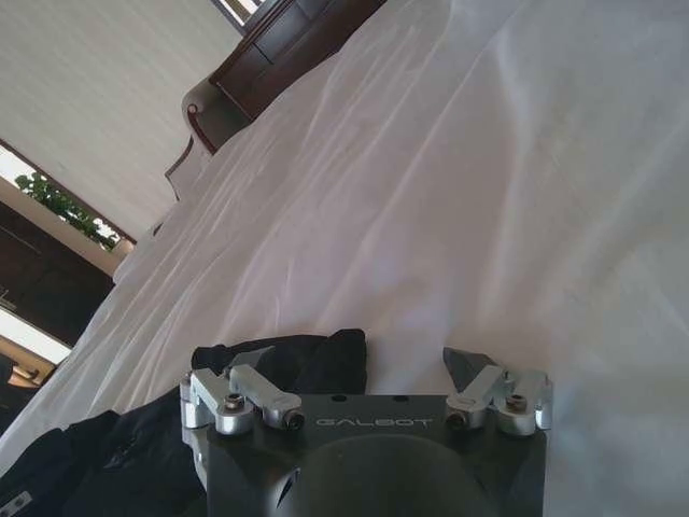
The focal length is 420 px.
depth of point 157,306
Round it. 56 cm
depth of point 666,394
Round it. 12 cm
depth of point 469,276
Round it. 22 cm
depth of point 418,346
Round it. 21 cm
depth of point 622,148
Round it. 19 cm
